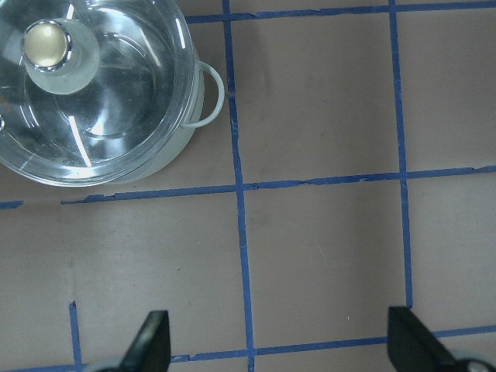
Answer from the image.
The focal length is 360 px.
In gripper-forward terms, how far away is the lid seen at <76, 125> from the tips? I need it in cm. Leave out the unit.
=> 27.8
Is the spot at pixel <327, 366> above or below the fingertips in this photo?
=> Below.
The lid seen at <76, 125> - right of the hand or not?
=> No.
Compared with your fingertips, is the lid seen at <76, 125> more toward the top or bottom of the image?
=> Top.
